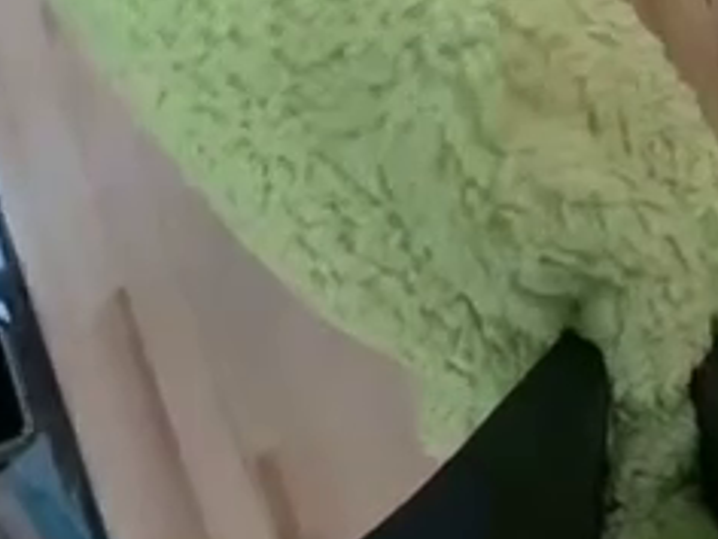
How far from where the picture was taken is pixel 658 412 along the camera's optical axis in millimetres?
89

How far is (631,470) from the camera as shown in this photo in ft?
0.29

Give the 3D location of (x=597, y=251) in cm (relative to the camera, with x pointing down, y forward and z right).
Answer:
(-0.2, 9.3, 2.3)

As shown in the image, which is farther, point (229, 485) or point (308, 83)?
point (229, 485)

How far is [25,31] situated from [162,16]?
0.20m

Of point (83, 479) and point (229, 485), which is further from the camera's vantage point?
point (83, 479)

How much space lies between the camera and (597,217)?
93 millimetres

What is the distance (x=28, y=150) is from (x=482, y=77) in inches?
10.17

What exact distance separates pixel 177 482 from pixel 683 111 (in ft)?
0.72

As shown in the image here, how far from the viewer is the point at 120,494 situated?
33.6cm

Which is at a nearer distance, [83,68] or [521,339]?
[521,339]

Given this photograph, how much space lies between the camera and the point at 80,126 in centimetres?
28.5

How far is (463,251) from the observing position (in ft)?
0.34

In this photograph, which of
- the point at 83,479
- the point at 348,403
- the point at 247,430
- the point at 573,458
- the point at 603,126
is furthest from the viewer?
the point at 83,479

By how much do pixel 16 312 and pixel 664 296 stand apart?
31.3 cm

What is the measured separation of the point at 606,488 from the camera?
0.277 feet

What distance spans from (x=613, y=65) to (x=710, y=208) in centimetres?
1.8

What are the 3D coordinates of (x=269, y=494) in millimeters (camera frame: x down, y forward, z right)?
(51, 237, -19)

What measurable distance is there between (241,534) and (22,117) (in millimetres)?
153

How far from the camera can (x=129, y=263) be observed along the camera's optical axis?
279 mm

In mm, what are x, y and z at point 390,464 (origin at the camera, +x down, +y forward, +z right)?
(36, 186, 7)

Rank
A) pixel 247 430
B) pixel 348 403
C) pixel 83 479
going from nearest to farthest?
pixel 348 403, pixel 247 430, pixel 83 479

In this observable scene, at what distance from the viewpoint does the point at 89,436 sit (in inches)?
13.80
